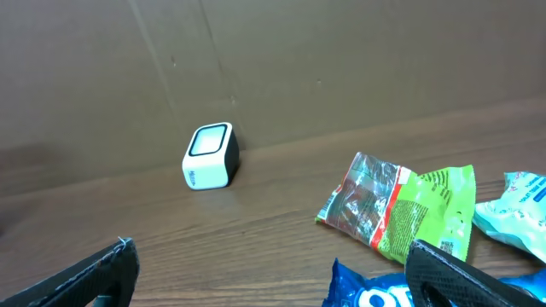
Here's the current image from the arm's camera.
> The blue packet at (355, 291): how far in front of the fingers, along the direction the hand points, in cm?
That'd be 8.9 cm.
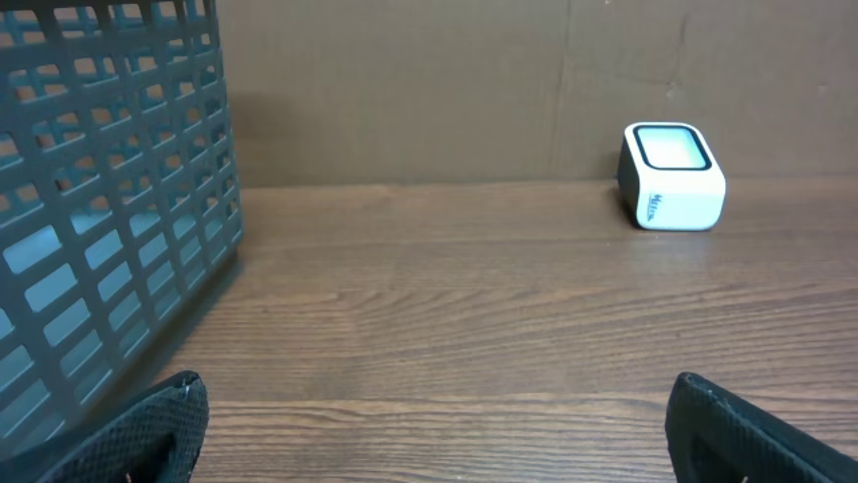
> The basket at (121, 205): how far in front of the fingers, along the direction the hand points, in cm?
That'd be 16.8 cm.
